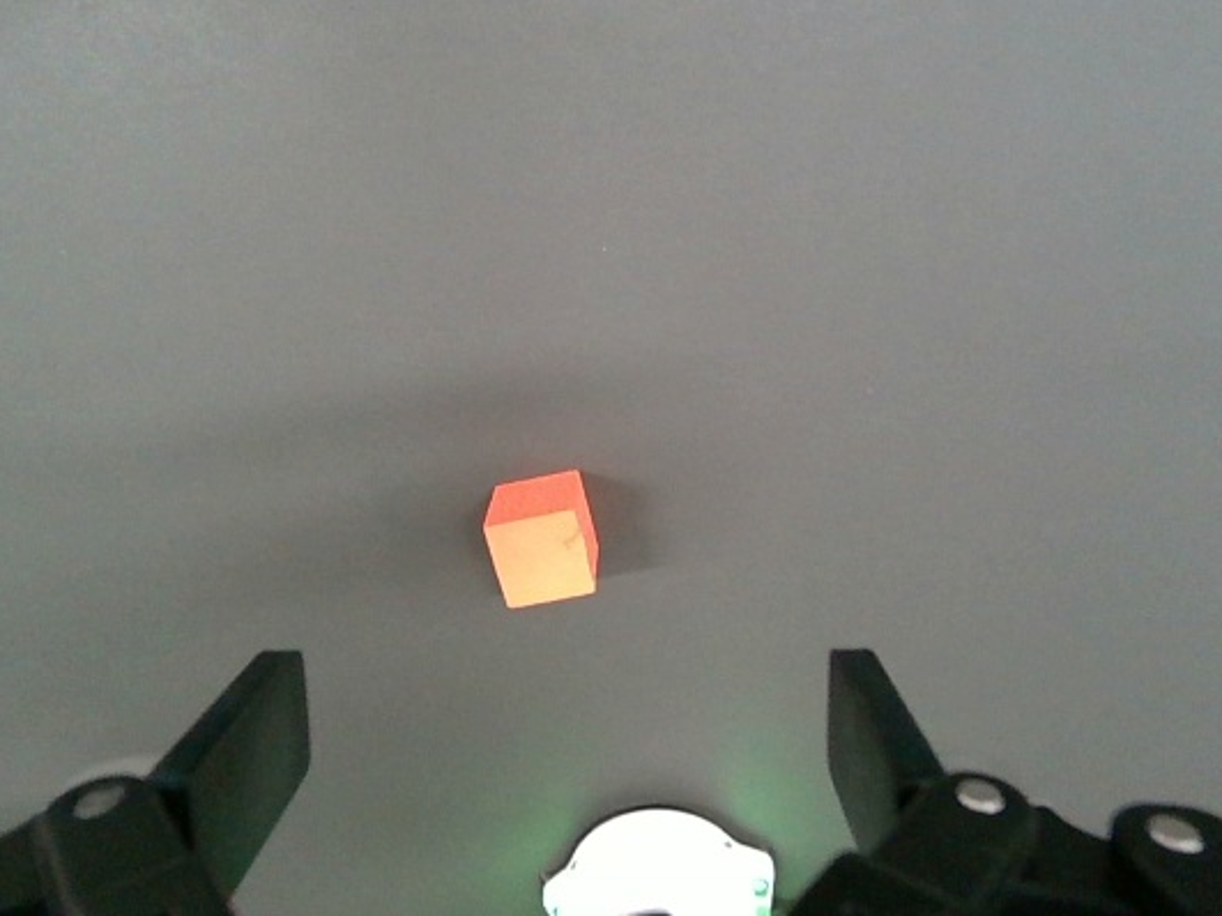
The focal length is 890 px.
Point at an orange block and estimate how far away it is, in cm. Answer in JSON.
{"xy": [539, 518], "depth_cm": 56.2}
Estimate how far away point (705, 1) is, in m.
0.521
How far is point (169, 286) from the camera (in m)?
0.578
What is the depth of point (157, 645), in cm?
66.4
